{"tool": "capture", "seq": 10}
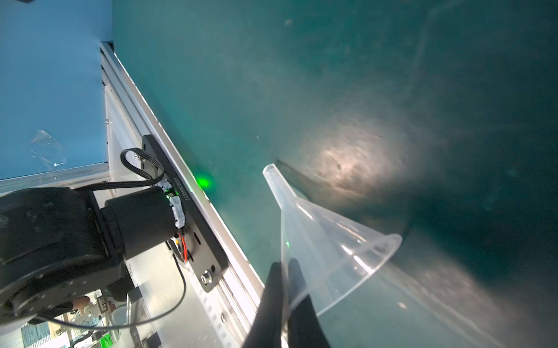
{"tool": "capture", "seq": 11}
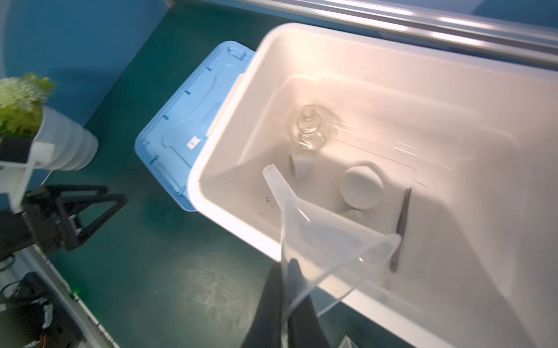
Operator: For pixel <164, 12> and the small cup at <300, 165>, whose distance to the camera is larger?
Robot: It would be pixel <164, 12>.
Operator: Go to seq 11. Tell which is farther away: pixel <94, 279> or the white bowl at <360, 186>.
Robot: It would be pixel <94, 279>.
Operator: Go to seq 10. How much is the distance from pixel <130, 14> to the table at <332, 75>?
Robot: They're about 29.1 cm apart.
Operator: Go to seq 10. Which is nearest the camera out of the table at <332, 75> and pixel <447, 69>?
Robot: Pixel <447, 69> is nearer.
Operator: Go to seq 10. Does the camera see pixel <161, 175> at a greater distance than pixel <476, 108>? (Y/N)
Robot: Y
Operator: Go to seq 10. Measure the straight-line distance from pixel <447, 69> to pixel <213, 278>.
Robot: Roughly 24.2 cm in a straight line.
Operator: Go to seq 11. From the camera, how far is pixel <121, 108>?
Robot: About 51.9 cm.
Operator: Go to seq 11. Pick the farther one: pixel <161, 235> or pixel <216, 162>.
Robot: pixel <161, 235>
